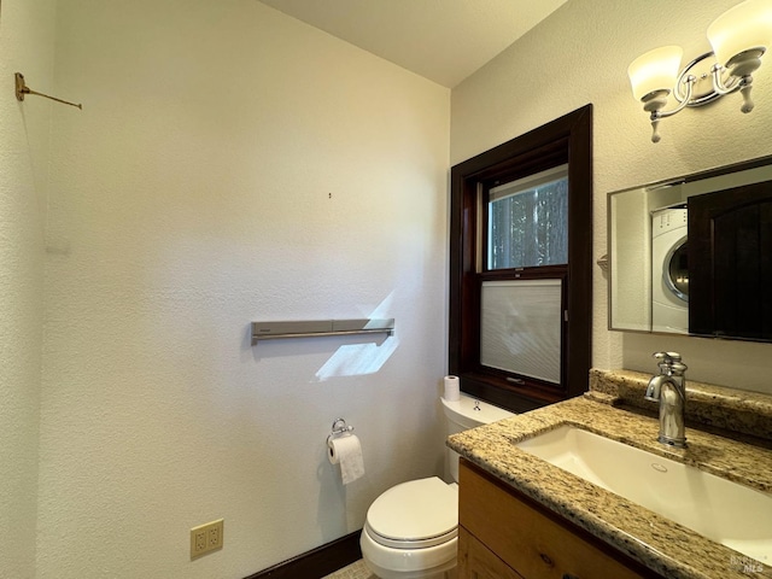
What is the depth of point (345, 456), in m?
1.39
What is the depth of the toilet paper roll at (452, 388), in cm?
162.3
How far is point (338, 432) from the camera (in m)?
1.47
